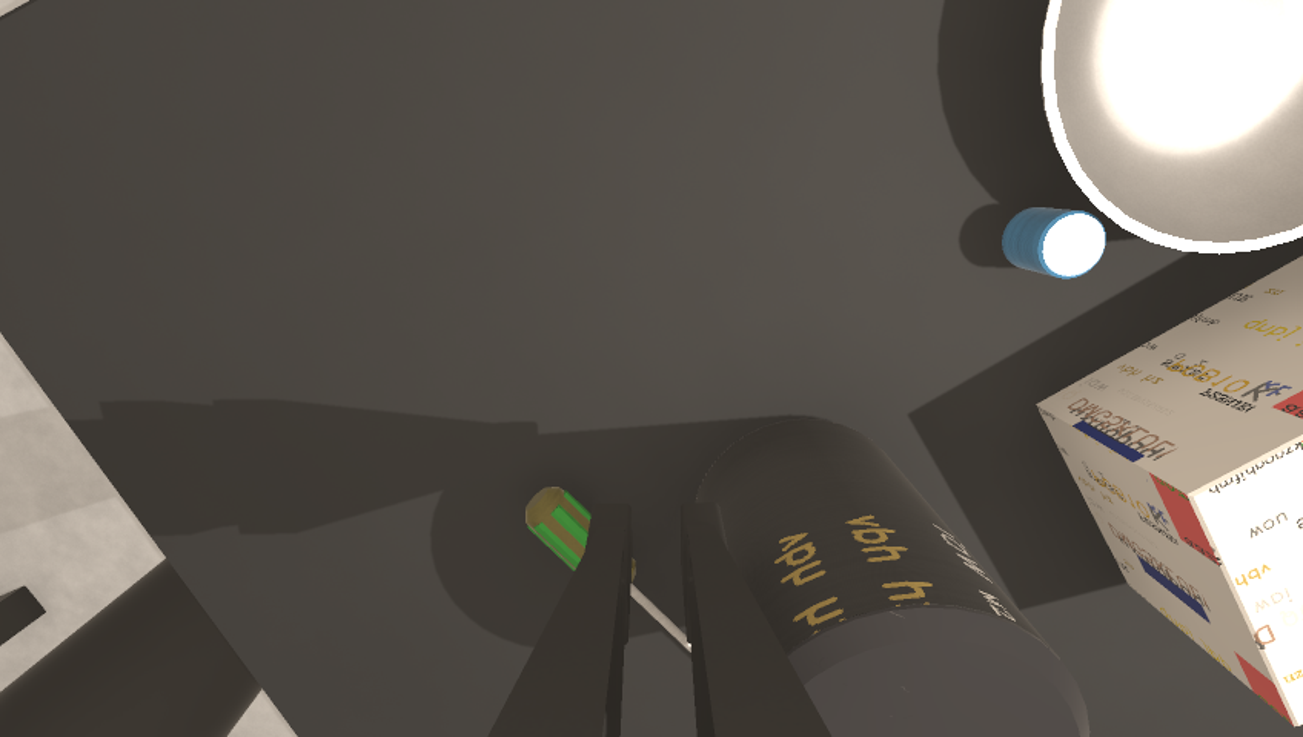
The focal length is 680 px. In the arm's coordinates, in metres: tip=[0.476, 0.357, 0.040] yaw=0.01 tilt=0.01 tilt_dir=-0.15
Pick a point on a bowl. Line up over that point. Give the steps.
Bowl: at (1182, 115)
Going straight down, the gripper lands at: (653, 433)
Gap right in the picture: about 0.158 m
Gap up in the picture: about 0.099 m
Picture right, in the arm's axes = (cos(yaw), sin(yaw)) = (cos(0.01), sin(0.01)) = (1.000, 0.010)
Picture up, in the arm's axes = (-sin(yaw), cos(yaw)) = (-0.010, 1.000)
Move = gap right * picture right + gap up * picture up = 0.158 * (1.000, 0.010) + 0.099 * (-0.010, 1.000) = (0.157, 0.101) m
Target = tip + move = (0.476, 0.357) + (0.157, 0.101) = (0.633, 0.458) m
Length of the move = sqrt(0.157^2 + 0.101^2) = 0.187 m
Lined up already (within 0.02 m)? 0.187 >= 0.02, so no
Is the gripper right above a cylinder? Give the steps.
Cylinder: at (1054, 241)
Going straight down, the gripper lands at: (653, 433)
Gap right in the picture: about 0.115 m
Gap up in the picture: about 0.065 m
Picture right, in the arm's axes = (cos(yaw), sin(yaw)) = (cos(0.01), sin(0.01)) = (1.000, 0.010)
Picture up, in the arm's axes = (-sin(yaw), cos(yaw)) = (-0.010, 1.000)
Move = gap right * picture right + gap up * picture up = 0.115 * (1.000, 0.010) + 0.065 * (-0.010, 1.000) = (0.114, 0.066) m
Target = tip + move = (0.476, 0.357) + (0.114, 0.066) = (0.590, 0.423) m
Length of the move = sqrt(0.114^2 + 0.066^2) = 0.132 m
Lined up (within 0.02 m)? 0.132 >= 0.02, so no
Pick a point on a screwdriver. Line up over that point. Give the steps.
Screwdriver: at (569, 539)
Going straight down, the gripper lands at: (653, 433)
Gap right in the picture: about -0.028 m
Gap up in the picture: about -0.031 m
Picture right, in the arm's axes = (cos(yaw), sin(yaw)) = (cos(0.01), sin(0.01)) = (1.000, 0.010)
Picture up, in the arm's axes = (-sin(yaw), cos(yaw)) = (-0.010, 1.000)
Move = gap right * picture right + gap up * picture up = -0.028 * (1.000, 0.010) + (-0.031) * (-0.010, 1.000) = (-0.028, -0.031) m
Target = tip + move = (0.476, 0.357) + (-0.028, -0.031) = (0.448, 0.326) m
Length of the move = sqrt((-0.028)^2 + (-0.031)^2) = 0.042 m
Lined up already (within 0.02 m)? 0.042 >= 0.02, so no
